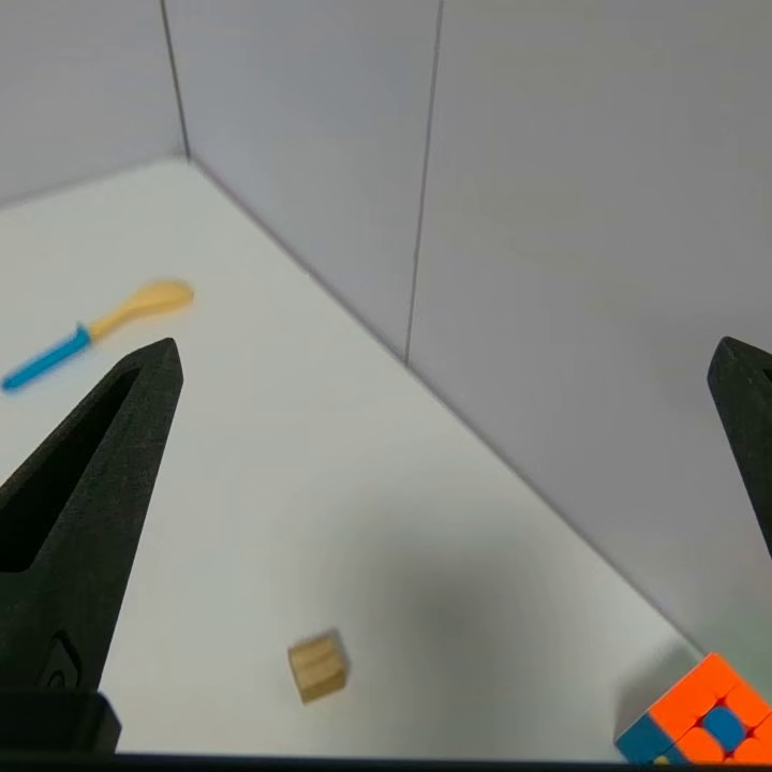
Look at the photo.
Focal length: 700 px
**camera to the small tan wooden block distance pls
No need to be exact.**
414 millimetres

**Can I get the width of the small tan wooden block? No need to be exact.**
34 millimetres

